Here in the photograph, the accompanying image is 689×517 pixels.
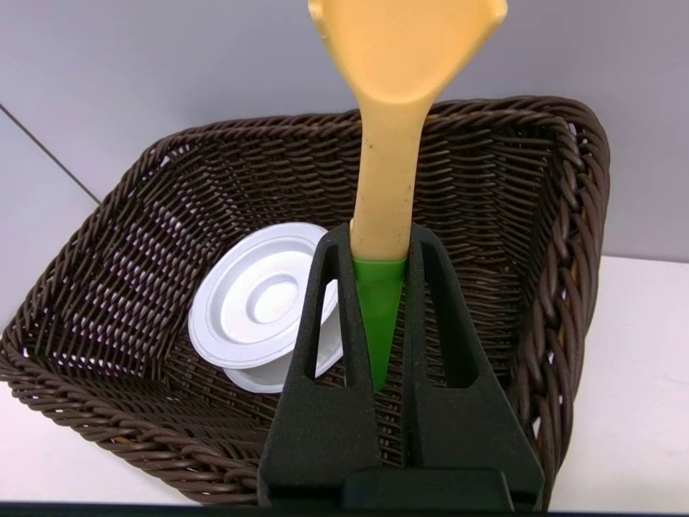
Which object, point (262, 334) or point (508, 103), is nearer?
point (508, 103)

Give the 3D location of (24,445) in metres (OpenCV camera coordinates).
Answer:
(-0.246, 0.144, 0.348)

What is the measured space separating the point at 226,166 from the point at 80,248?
0.111 metres

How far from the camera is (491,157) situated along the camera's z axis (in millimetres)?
227

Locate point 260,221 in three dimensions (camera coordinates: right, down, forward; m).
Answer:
(-0.065, -0.029, 0.359)

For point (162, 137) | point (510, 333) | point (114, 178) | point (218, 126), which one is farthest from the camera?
point (114, 178)

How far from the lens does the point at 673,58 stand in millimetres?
176

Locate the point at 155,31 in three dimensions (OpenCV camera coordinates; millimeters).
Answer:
(-115, -137, 279)

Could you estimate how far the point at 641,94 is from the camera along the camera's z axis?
0.190 meters

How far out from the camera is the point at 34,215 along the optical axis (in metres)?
0.482

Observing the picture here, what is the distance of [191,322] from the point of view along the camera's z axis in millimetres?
287

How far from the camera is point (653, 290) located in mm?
246

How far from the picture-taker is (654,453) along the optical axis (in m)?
0.199

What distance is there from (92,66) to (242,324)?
22.4 centimetres

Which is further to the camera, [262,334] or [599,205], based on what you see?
[262,334]

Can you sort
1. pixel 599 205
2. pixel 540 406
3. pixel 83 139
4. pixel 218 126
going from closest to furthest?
1. pixel 540 406
2. pixel 599 205
3. pixel 218 126
4. pixel 83 139

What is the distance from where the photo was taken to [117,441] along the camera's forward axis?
7.28 inches

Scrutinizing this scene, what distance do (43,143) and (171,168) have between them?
23.5cm

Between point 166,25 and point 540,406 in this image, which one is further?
point 166,25

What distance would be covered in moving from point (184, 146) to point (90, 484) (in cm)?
23.9

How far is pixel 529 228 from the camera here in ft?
0.795

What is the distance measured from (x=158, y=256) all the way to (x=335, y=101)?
17.5cm

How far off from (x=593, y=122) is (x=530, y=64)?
0.121 feet
